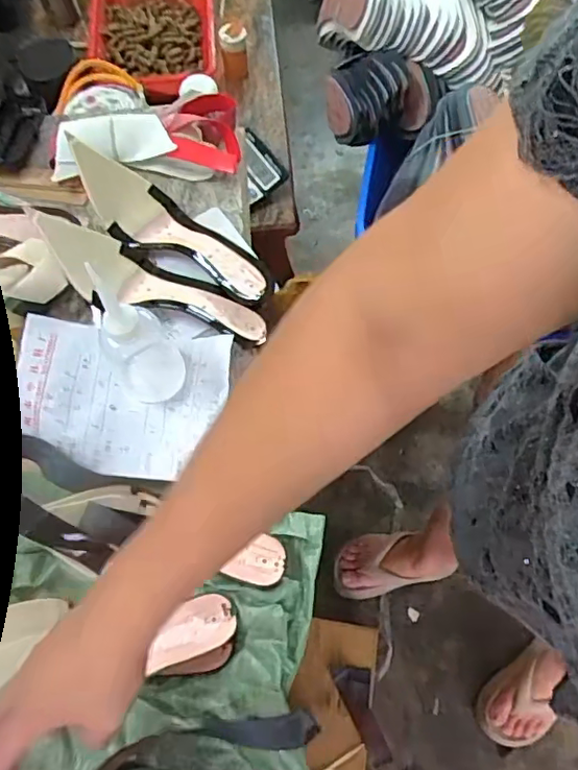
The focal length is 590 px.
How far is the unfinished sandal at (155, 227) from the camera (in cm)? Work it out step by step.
Edge pixels: (72, 155), (269, 287)
Actual size ≈ 24.6 cm
Size in pixels = √((269 − 72)² + (287 − 155)²) = 237 px
Distance = focal length × actual size ÷ size in pixels = 590 × 24.6 ÷ 237 = 61.2 cm
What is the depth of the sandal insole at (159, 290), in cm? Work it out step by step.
Edge pixels: (32, 215), (266, 336)
Actual size ≈ 26.0 cm
Size in pixels = √((266 − 32)² + (336 − 215)²) = 263 px
Distance = focal length × actual size ÷ size in pixels = 590 × 26.0 ÷ 263 = 58.3 cm
